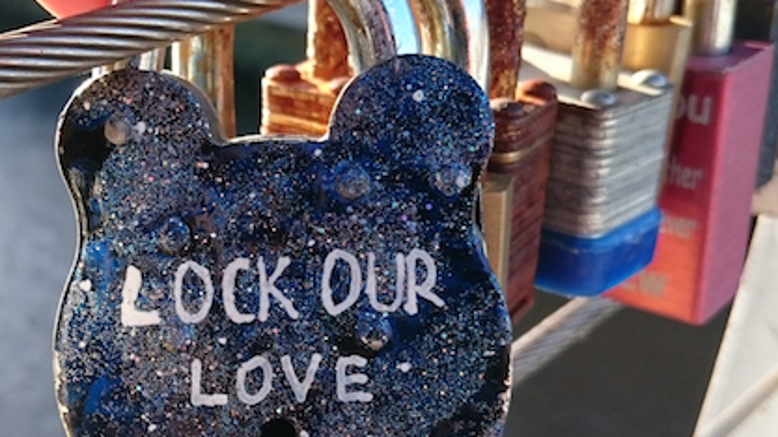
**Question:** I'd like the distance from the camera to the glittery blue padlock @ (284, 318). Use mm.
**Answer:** about 188 millimetres

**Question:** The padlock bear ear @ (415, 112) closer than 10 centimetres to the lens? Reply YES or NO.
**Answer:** NO

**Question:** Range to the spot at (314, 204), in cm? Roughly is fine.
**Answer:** about 19 centimetres

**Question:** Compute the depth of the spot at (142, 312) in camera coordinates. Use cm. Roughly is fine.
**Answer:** about 19 centimetres

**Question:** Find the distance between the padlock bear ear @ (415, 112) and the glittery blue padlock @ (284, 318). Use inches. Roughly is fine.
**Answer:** about 1 inch

